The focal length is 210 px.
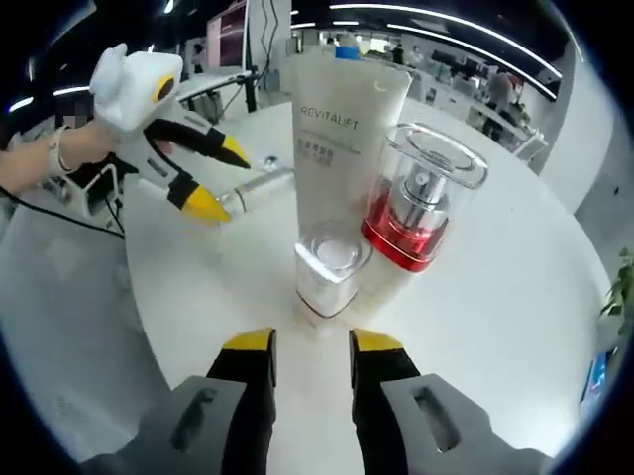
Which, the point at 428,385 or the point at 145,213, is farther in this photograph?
the point at 145,213

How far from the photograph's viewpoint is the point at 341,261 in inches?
3.26

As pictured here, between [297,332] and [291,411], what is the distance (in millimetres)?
75

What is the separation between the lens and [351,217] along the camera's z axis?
0.351 ft

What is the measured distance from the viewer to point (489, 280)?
20.3 cm

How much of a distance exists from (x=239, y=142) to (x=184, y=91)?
27.1cm

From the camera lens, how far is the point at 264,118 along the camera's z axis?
494 mm

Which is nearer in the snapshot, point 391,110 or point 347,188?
point 391,110

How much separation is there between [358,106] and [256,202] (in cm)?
21.7

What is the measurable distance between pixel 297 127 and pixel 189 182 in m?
0.122

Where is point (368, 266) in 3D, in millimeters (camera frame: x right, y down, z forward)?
(26, 14, 100)

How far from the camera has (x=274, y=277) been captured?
0.211 meters

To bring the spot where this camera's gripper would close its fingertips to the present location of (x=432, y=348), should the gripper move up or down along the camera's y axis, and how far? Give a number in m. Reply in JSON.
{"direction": "down", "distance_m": 0.053}

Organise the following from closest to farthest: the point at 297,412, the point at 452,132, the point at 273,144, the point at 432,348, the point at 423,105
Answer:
the point at 297,412, the point at 432,348, the point at 273,144, the point at 452,132, the point at 423,105

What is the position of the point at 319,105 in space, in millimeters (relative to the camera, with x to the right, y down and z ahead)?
(3, -60, 80)

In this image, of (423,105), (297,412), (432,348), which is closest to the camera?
(297,412)

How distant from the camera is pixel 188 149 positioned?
0.599 ft

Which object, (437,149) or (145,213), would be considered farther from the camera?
(145,213)

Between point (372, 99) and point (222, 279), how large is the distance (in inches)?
8.29

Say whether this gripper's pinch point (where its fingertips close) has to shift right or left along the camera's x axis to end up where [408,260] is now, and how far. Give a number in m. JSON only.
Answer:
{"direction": "right", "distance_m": 0.028}

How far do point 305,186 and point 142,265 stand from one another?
255 mm

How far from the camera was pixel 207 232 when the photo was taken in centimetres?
24.8

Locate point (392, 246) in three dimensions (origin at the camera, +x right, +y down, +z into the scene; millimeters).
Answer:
(33, 3, 83)

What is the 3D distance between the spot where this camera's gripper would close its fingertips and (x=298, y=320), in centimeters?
6.5

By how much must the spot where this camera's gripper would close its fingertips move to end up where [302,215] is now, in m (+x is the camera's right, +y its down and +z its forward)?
(-0.018, -0.070, 0.006)

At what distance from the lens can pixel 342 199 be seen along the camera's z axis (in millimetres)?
103

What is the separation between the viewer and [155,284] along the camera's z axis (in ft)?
0.647
